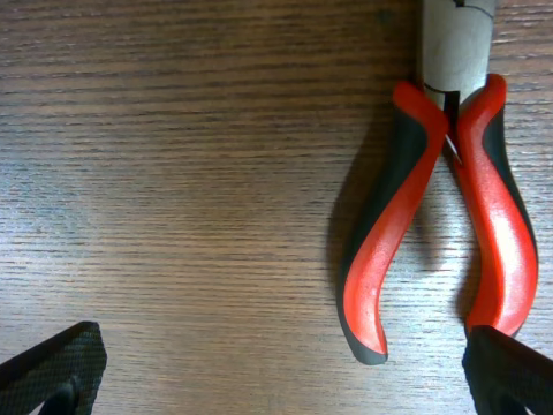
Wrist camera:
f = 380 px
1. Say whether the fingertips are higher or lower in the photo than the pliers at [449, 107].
lower
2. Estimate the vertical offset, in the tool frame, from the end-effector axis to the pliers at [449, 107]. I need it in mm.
up: 58 millimeters
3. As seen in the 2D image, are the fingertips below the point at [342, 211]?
yes
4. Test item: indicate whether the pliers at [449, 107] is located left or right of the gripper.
right
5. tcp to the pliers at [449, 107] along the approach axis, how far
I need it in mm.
5 millimeters
